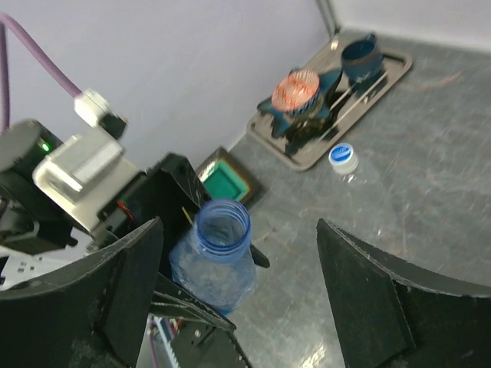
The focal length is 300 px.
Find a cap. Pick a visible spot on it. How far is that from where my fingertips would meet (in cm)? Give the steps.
Where the fingertips would meet: pixel (240, 226), depth: about 14.9 cm
Cap: pixel (343, 159), depth: about 35.2 cm
Ahead = object depth - fingertip depth = 35.2 - 14.9 = 20.3 cm
Right of the fingertips: about 11.8 cm
Down from the fingertips: about -5.1 cm
Distance = sqrt(ahead^2 + right^2 + down^2) = sqrt(20.3^2 + 11.8^2 + (-5.1)^2) = 24.0 cm
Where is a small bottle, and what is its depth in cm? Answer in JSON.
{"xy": [209, 266], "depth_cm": 19.9}
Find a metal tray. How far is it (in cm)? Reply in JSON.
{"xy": [397, 63], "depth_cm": 64.8}
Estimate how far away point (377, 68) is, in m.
0.648
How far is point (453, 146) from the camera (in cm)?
50.0
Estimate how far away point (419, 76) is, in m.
0.606
